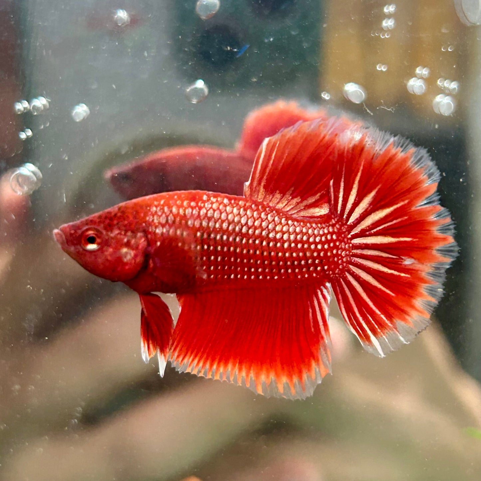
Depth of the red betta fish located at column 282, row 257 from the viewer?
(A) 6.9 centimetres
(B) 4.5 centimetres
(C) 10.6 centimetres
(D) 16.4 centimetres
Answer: A
